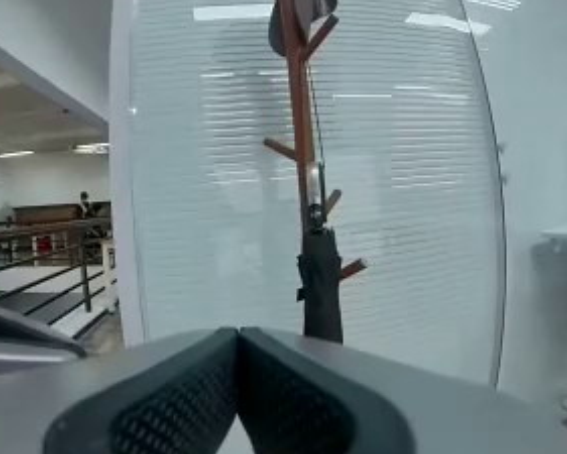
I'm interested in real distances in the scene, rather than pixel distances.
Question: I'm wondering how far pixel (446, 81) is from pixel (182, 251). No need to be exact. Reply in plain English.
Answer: The distance of pixel (182, 251) from pixel (446, 81) is about 0.89 m.

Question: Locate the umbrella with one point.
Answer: (321, 277)

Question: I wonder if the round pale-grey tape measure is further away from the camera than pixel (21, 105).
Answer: There isn't a round pale-grey tape measure in this view.

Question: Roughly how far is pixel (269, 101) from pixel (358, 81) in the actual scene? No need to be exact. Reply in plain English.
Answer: The vector from pixel (269, 101) to pixel (358, 81) has a length of 0.26 m.

